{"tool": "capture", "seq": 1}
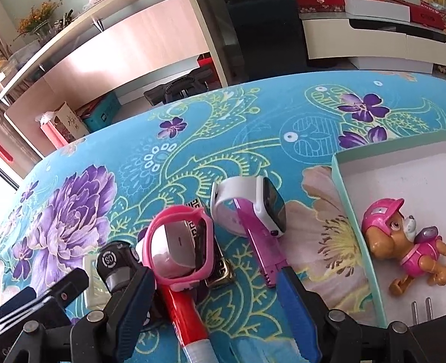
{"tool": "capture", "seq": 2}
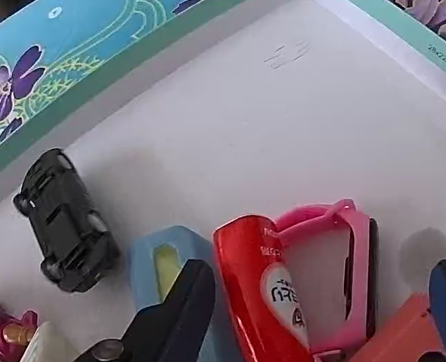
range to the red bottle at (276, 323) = 12.1 cm
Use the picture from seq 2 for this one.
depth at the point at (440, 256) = 15.0 cm
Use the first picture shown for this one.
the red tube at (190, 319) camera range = 13.1 cm
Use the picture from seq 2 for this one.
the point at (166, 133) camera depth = 21.9 cm
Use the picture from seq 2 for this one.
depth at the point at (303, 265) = 16.4 cm
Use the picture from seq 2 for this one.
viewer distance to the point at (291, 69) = 21.6 cm
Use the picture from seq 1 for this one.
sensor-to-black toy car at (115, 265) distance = 14.2 cm
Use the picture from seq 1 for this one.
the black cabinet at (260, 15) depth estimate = 88.5 cm
